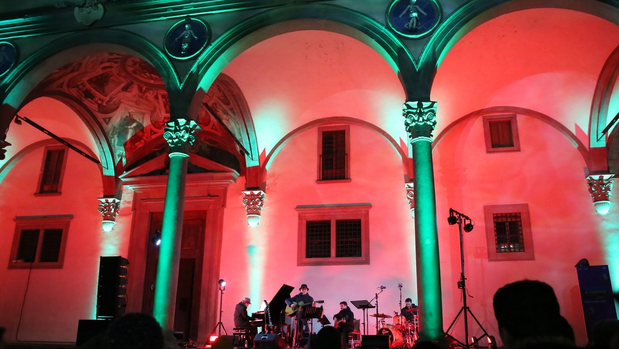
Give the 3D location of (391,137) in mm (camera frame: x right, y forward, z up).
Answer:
(2255, 14129, 1006)

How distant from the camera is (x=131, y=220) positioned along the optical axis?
49.6 ft

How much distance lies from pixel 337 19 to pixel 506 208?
271 inches

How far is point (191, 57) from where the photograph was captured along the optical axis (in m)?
9.86

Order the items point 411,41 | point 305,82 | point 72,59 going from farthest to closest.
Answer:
1. point 305,82
2. point 72,59
3. point 411,41

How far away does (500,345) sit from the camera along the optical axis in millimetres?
12035

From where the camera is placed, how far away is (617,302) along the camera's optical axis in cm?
146

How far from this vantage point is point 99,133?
48.0 ft

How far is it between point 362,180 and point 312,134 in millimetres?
2029

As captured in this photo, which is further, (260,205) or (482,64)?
(260,205)

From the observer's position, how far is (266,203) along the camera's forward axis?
14.4m

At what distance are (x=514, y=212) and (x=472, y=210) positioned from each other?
3.29ft

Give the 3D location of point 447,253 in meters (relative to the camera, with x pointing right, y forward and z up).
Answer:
(3.49, 13.00, -2.00)

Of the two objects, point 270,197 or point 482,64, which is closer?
point 482,64

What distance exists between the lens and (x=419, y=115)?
341 inches

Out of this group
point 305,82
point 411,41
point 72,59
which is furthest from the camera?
point 305,82

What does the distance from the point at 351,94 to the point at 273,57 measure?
8.45 ft

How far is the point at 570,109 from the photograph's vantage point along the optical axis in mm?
12974

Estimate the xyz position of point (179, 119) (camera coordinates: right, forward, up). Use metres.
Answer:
(-2.42, 9.53, 1.02)

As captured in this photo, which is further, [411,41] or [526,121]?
[526,121]

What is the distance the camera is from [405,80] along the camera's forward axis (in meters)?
8.85

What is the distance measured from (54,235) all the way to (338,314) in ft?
30.7

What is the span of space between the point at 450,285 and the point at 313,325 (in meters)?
3.57
